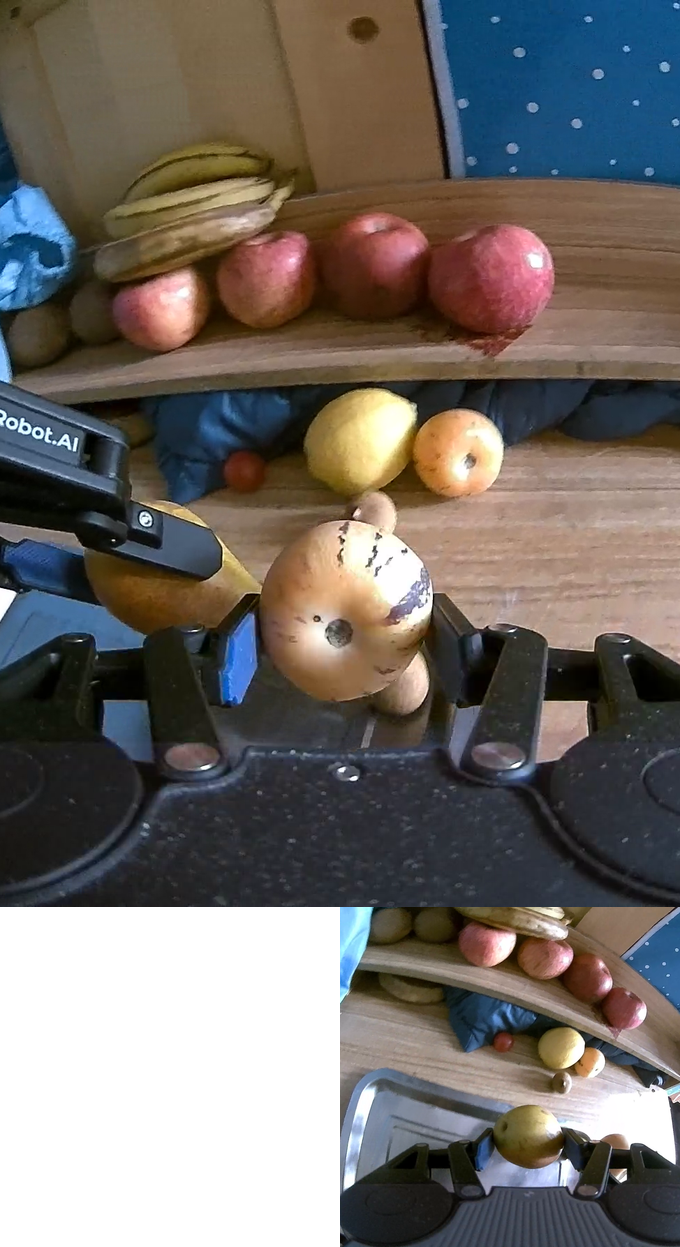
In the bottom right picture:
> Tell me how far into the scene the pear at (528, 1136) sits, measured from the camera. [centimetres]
11.8 centimetres
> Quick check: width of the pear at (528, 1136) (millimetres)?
45 millimetres
